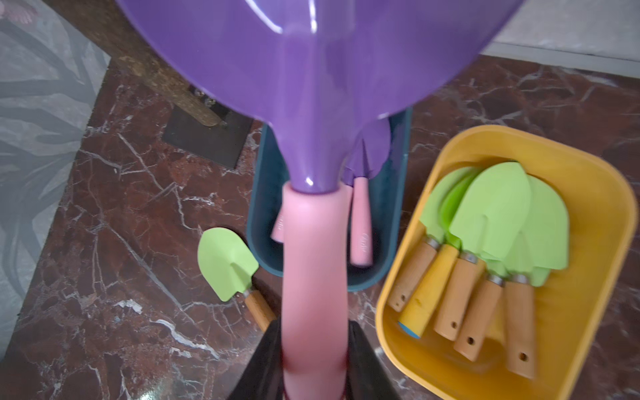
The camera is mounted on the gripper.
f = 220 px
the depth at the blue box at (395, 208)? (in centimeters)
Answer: 23.0 cm
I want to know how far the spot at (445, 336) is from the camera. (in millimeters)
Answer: 236 mm
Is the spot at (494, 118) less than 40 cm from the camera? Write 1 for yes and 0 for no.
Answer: 1
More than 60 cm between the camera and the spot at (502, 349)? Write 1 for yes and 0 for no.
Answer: 0
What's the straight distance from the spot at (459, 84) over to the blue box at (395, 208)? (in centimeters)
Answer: 19.6 cm
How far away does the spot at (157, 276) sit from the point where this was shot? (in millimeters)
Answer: 352 mm
